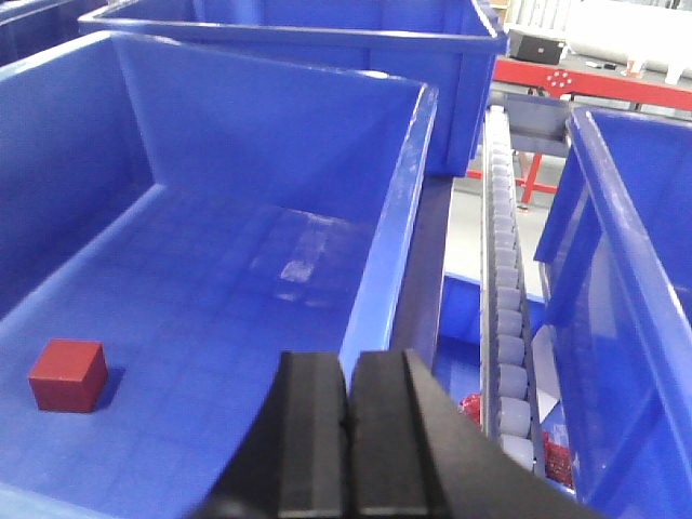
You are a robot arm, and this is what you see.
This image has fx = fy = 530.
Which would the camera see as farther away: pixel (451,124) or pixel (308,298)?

For pixel (451,124) versus pixel (308,298), the deeper object is pixel (451,124).

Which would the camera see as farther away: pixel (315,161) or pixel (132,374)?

For pixel (315,161) versus pixel (132,374), the deeper object is pixel (315,161).

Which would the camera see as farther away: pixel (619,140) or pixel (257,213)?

For pixel (619,140) versus pixel (257,213), the deeper object is pixel (257,213).

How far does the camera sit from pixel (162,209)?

Pixel (162,209) has a depth from the camera of 589 mm.

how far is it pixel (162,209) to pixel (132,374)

Pixel (162,209) and pixel (132,374) sit about 233 mm from each other.

